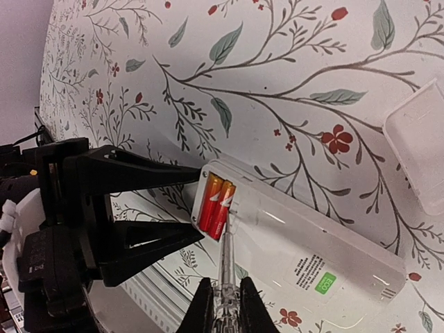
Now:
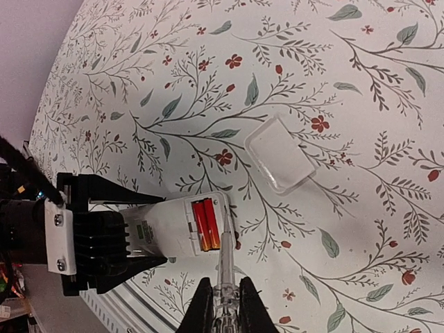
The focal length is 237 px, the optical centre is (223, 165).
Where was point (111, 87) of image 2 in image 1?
[121, 25]
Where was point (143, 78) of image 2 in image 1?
[168, 4]
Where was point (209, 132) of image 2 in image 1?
[305, 92]
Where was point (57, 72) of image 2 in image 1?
[56, 22]
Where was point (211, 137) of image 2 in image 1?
[311, 100]
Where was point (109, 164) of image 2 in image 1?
[133, 136]
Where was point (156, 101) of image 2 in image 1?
[196, 37]
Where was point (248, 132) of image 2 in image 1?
[383, 99]
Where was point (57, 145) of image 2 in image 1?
[66, 110]
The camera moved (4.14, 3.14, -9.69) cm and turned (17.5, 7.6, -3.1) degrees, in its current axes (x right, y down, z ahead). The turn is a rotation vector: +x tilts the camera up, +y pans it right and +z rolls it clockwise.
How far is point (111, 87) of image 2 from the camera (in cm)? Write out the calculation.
In image 1: (121, 25)
Lens distortion: too large to triangulate
Depth by eye ≈ 31.2 cm
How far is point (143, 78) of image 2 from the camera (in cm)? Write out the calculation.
In image 1: (168, 4)
Lens distortion: too large to triangulate
Depth by eye ≈ 27.9 cm
